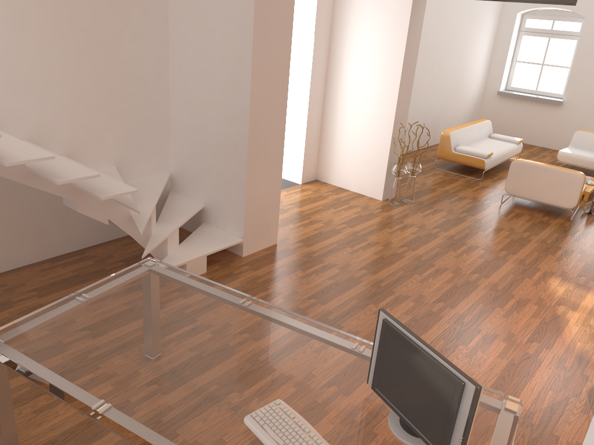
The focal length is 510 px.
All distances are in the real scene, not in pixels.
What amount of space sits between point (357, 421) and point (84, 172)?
253cm

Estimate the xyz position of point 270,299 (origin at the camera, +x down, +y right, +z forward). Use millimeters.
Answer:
(647, -227, 4329)

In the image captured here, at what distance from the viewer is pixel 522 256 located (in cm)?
558

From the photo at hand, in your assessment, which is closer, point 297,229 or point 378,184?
point 297,229

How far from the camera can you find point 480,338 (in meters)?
4.04

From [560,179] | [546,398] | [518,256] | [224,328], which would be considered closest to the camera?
[224,328]

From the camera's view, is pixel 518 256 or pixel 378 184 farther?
pixel 378 184

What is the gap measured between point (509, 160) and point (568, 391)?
6.89 meters

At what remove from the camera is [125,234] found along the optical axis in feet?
17.2

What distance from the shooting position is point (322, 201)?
263 inches

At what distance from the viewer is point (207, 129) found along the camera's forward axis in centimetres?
488

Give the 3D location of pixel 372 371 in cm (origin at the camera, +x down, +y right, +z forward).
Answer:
(63, 32, 218)

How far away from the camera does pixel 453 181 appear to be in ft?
26.3

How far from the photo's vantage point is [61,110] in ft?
14.2

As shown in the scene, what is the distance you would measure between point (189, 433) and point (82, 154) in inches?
133

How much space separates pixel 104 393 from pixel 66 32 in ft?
10.7

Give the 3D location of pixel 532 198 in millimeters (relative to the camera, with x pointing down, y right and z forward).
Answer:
(-323, 3165, 6904)

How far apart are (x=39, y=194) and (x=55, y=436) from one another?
7.61ft

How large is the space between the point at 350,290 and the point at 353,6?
3834 millimetres

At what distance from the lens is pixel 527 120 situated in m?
11.1

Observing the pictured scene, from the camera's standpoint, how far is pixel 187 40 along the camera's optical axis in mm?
4771

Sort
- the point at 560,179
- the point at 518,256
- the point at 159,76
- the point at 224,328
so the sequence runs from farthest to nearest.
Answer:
the point at 560,179 > the point at 518,256 > the point at 159,76 > the point at 224,328

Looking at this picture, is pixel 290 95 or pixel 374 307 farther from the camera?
pixel 290 95
